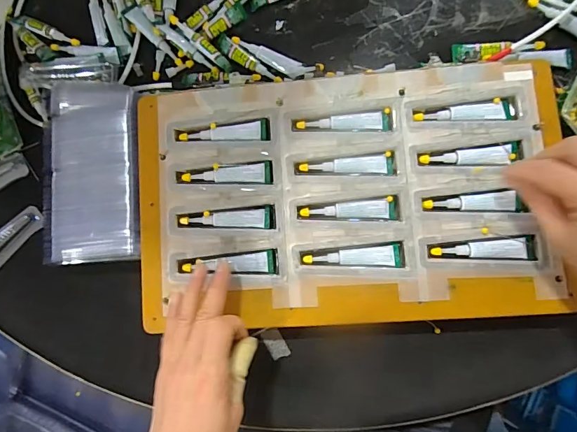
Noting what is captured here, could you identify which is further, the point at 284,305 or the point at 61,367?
the point at 61,367

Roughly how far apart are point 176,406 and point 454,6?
466 mm

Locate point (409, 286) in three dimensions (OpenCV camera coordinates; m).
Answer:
(0.105, 0.061, 0.360)

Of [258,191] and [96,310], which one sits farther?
[96,310]

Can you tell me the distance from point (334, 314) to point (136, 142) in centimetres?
25.2

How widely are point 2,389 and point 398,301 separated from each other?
1.870 ft

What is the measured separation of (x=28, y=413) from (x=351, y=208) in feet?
1.832

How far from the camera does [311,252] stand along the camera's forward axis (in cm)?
37.0

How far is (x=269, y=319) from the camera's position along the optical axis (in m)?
0.359

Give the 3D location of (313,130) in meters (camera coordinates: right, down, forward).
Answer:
(0.023, -0.082, 0.389)

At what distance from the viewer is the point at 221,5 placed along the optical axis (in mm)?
441

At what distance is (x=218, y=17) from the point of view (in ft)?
1.430

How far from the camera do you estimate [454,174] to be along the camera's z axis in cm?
37.5

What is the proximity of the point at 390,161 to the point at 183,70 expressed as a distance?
0.794 ft

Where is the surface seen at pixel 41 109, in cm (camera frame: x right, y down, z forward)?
(-27.1, -11.7, 43.3)

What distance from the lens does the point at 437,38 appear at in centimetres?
43.4

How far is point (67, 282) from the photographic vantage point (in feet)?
1.377

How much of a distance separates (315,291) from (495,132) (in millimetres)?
219

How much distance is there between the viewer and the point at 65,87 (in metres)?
0.415

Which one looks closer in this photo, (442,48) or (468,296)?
(468,296)

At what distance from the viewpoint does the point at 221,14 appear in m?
0.436
